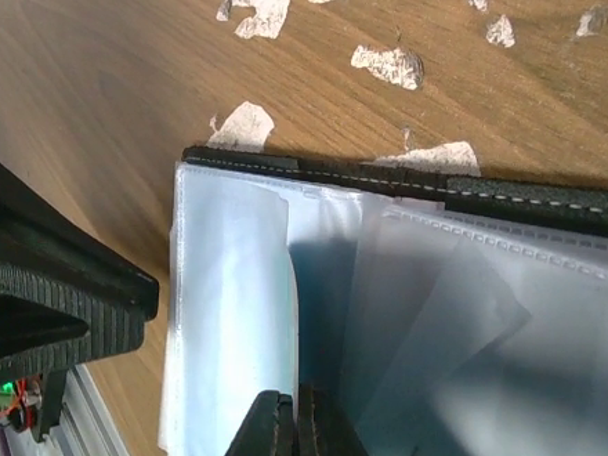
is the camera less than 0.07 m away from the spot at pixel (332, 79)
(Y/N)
N
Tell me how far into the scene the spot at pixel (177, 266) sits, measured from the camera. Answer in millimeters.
I'd say 159 mm.
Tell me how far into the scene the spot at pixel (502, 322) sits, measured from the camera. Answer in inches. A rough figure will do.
The camera is 3 in from the spot at pixel (502, 322).
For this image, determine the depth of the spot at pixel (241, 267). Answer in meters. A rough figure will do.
Depth: 0.14 m.
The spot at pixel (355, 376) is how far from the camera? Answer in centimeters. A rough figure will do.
It's roughly 11 cm from the lens.
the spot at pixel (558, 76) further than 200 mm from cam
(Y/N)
N
